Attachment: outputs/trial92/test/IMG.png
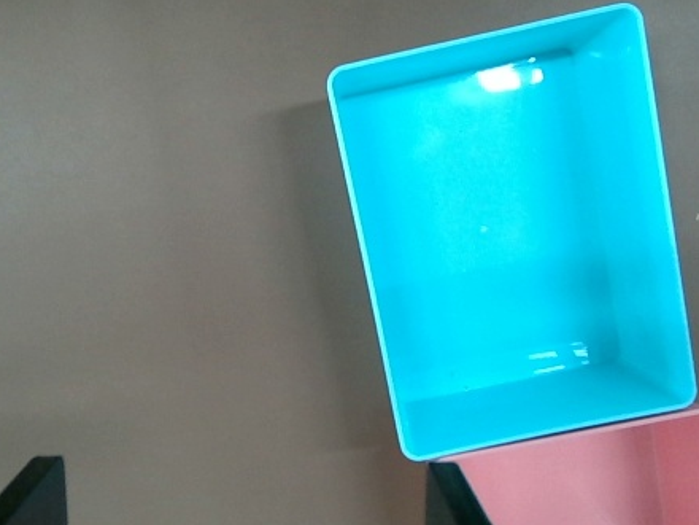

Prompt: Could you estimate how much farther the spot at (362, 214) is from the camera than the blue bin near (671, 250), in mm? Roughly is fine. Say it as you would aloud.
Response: eighty-two millimetres

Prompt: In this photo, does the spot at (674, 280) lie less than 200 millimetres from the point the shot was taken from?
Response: nope

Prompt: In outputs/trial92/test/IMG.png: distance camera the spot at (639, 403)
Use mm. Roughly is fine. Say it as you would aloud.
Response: five hundred thirty millimetres

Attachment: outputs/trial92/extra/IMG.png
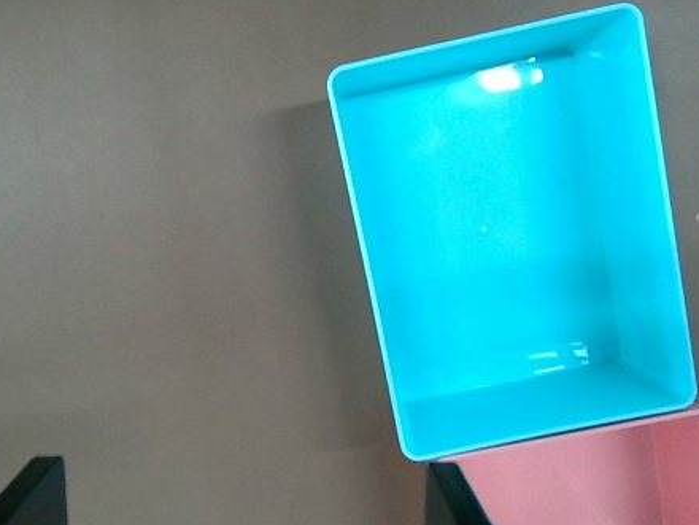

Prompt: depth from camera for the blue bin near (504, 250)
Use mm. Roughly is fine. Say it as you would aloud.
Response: five hundred ninety-five millimetres

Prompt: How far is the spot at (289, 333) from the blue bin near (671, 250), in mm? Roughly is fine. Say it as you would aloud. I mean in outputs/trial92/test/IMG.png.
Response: three hundred twenty-nine millimetres

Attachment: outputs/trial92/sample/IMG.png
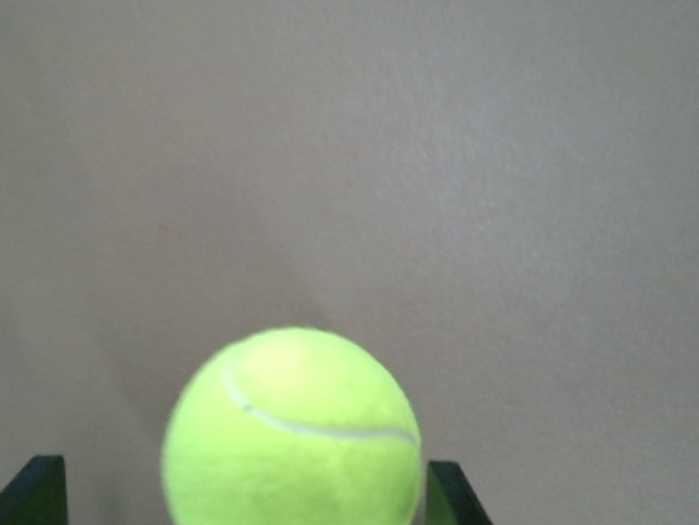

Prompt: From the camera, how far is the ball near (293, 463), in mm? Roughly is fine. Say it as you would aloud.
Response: one hundred forty-eight millimetres

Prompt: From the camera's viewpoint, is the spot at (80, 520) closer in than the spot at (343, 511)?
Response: nope

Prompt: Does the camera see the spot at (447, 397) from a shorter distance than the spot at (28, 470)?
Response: nope

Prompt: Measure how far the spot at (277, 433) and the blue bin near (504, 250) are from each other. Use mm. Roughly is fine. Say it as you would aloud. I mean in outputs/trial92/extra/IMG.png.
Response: two hundred eighty millimetres

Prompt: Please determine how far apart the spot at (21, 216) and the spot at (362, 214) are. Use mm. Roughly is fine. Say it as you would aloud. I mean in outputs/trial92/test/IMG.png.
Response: three hundred twenty-seven millimetres

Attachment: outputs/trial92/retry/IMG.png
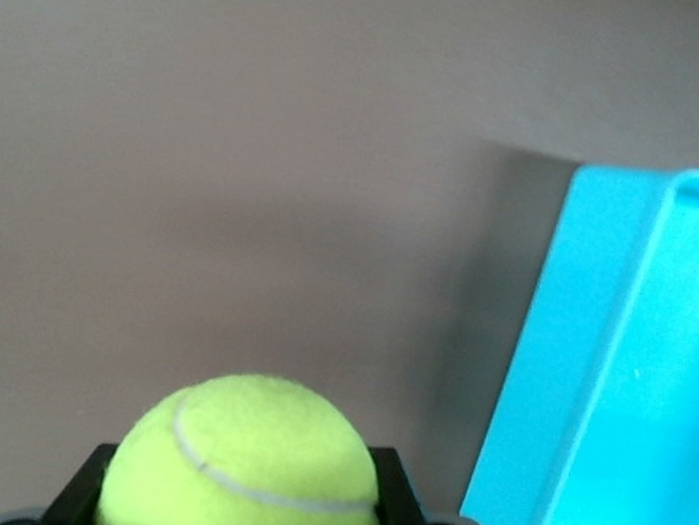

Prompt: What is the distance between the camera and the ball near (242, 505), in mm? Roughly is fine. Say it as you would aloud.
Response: one hundred eighteen millimetres

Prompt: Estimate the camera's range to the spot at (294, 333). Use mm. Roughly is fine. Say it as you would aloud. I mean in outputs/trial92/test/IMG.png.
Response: five hundred ninety-one millimetres

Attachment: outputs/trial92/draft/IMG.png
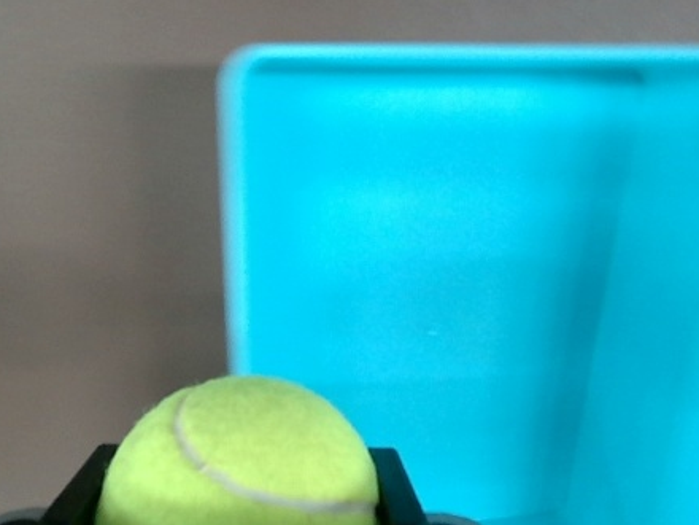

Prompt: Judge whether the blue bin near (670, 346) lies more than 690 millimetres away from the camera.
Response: nope

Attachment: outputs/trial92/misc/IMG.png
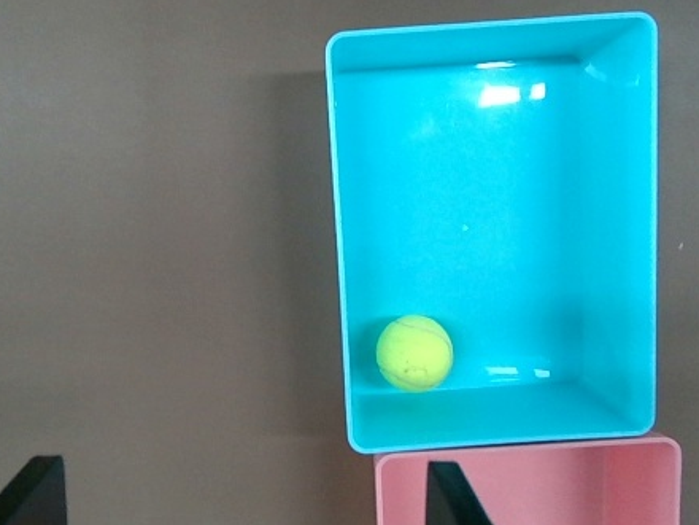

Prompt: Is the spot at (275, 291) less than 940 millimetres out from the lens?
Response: yep

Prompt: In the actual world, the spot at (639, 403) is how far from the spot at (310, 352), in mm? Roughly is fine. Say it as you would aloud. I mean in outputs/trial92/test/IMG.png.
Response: two hundred eighty-five millimetres

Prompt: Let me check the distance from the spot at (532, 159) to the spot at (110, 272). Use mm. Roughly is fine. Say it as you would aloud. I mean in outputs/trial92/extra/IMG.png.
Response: four hundred thirteen millimetres

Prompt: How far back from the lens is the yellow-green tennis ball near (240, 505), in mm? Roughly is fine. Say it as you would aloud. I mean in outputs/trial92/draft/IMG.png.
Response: one hundred fourteen millimetres

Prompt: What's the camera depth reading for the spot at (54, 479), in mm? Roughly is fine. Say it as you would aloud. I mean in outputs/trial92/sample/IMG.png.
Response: one hundred thirty-nine millimetres

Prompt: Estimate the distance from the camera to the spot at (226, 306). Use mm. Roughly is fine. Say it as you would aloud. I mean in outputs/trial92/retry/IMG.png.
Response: four hundred sixteen millimetres

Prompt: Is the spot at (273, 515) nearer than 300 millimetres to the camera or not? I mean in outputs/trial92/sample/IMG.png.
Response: yep

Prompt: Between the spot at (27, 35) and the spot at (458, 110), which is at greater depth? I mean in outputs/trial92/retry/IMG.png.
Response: the spot at (458, 110)

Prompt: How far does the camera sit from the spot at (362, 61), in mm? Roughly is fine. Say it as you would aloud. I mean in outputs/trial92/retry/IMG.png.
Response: three hundred ninety-seven millimetres

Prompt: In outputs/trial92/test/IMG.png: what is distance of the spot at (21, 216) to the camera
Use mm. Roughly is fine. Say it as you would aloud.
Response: five hundred sixty millimetres

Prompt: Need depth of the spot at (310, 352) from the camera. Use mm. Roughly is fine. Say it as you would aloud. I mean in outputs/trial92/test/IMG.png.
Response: five hundred ninety-four millimetres

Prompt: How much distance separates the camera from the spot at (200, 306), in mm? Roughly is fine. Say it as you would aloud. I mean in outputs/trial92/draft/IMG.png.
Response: three hundred fifty-six millimetres

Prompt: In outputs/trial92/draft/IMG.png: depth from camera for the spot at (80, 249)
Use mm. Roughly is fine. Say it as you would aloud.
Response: three hundred twenty-nine millimetres

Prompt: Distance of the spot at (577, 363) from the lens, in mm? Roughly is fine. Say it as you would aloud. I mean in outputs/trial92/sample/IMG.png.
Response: two hundred one millimetres

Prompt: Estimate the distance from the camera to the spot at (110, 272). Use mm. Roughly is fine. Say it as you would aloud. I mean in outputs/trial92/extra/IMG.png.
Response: five hundred seventy-two millimetres

